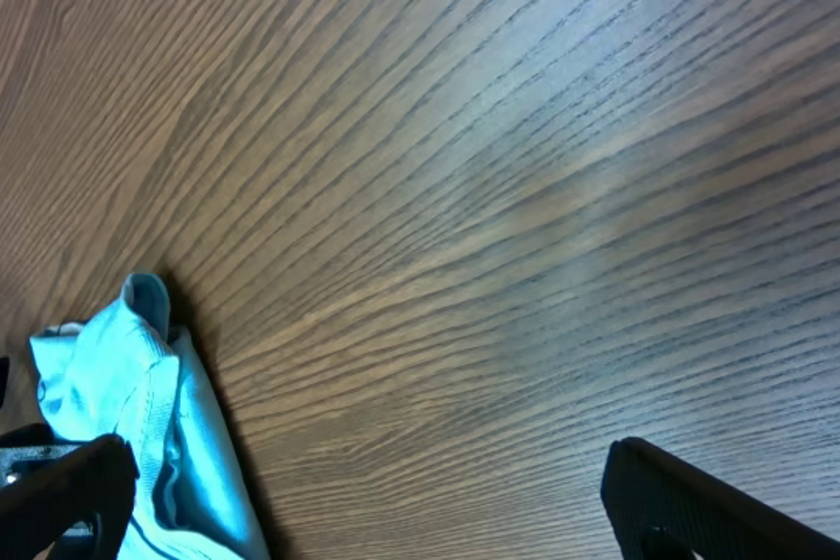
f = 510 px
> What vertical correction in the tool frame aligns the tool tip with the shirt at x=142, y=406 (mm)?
Move 114 mm down.
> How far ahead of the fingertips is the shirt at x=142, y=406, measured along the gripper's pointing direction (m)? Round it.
Approx. 0.16 m.
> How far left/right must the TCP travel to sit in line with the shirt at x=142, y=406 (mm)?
For the shirt at x=142, y=406: 130 mm left.
